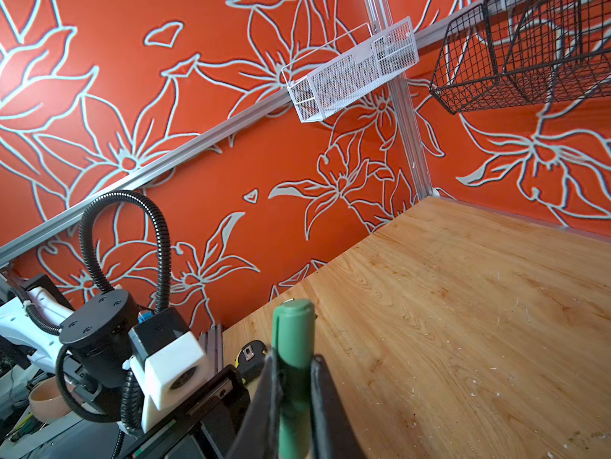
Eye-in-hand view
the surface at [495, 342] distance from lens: 39.7 cm
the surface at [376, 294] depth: 56.9 cm
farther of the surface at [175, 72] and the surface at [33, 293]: the surface at [175, 72]
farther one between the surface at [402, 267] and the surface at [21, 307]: the surface at [402, 267]
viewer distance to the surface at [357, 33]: 65.1 cm
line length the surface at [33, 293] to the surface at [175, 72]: 46.2 cm
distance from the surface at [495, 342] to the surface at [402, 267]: 22.8 cm
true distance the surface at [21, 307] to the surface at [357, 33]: 83.9 cm
